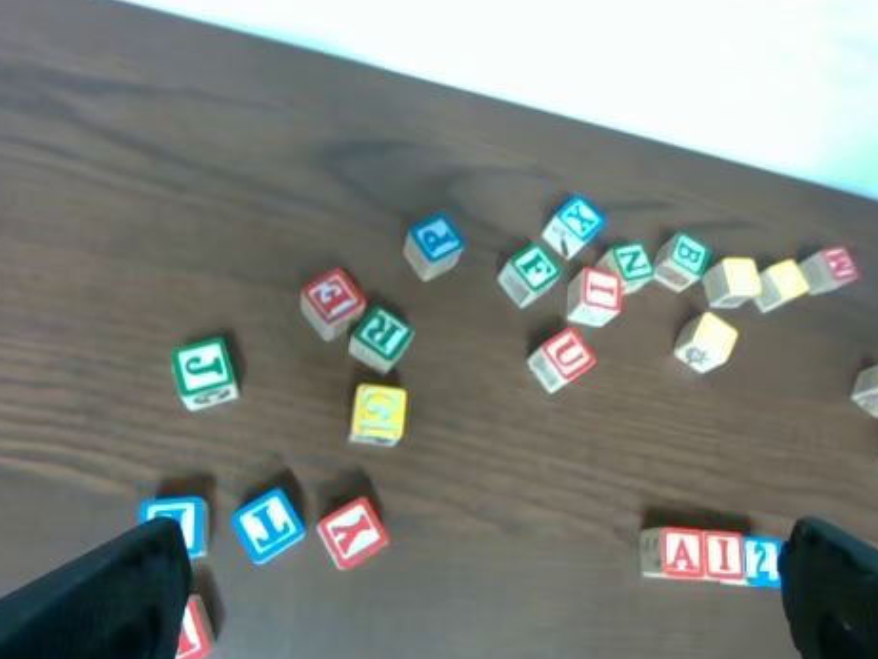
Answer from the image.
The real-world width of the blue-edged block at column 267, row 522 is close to 3.0 centimeters.
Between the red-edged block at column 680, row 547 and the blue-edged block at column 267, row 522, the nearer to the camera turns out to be the blue-edged block.
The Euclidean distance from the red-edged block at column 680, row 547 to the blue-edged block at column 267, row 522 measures 25.4 centimeters.
